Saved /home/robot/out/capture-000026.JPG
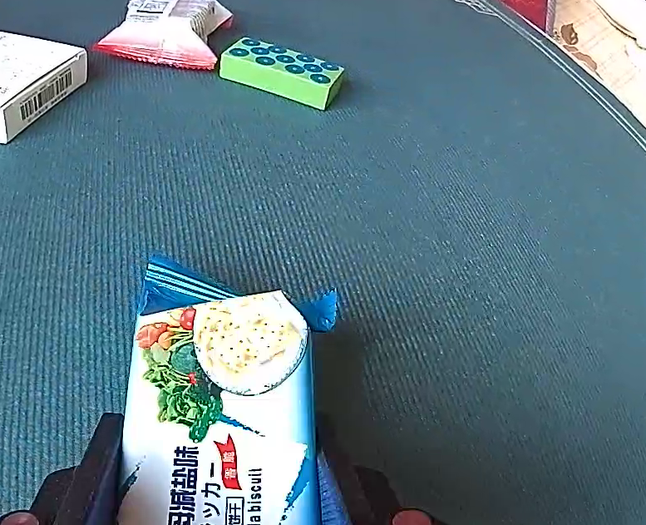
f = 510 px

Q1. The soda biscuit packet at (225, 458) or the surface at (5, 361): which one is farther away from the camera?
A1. The surface at (5, 361).

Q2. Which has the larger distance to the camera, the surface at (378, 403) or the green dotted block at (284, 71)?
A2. I think the green dotted block at (284, 71).

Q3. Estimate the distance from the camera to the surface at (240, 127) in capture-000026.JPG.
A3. Roughly 0.23 metres.

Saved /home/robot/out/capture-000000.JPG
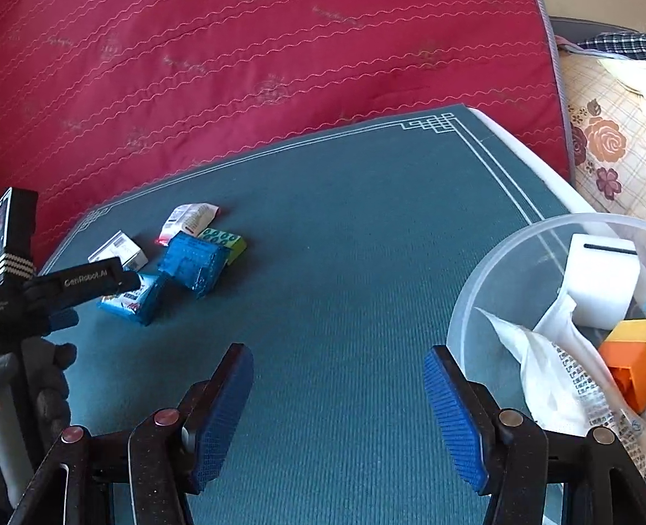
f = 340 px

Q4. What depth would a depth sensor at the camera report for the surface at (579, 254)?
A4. Around 0.16 metres.

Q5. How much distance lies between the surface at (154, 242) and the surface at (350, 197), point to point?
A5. About 0.26 metres apart.

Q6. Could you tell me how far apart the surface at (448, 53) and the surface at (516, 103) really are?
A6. The distance is about 0.18 metres.

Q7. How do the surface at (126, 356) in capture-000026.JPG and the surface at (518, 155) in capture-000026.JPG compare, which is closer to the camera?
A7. The surface at (126, 356) in capture-000026.JPG is nearer.

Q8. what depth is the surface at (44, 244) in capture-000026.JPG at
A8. The depth is 0.16 metres.

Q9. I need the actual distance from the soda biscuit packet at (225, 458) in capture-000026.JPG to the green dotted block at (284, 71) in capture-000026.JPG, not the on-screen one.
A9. Around 0.20 metres.

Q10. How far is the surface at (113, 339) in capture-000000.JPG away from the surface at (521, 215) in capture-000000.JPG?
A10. My estimate is 0.40 metres.

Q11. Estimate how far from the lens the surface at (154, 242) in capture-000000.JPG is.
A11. The surface at (154, 242) in capture-000000.JPG sits about 0.40 metres away.

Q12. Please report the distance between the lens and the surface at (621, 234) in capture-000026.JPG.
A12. Somewhere near 0.25 metres.

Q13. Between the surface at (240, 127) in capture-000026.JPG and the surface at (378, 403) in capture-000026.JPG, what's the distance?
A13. Around 0.14 metres.

